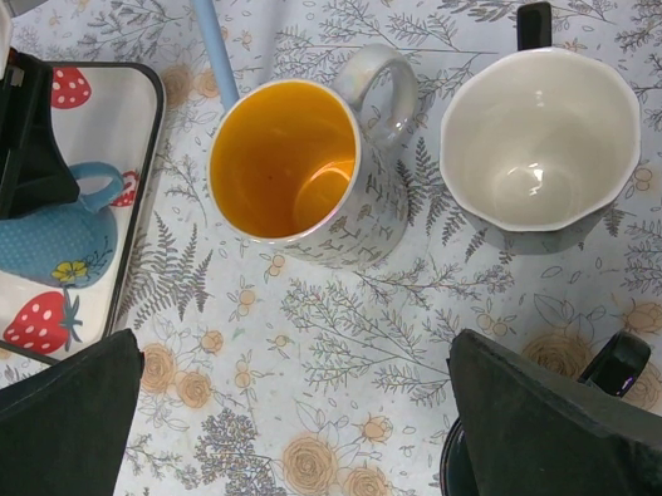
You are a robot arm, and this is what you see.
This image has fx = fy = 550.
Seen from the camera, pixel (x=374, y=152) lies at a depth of 289 mm.
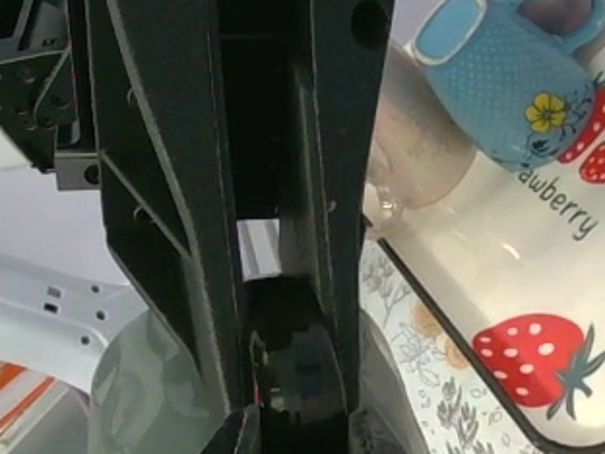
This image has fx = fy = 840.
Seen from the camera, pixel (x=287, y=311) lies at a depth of 159 mm.
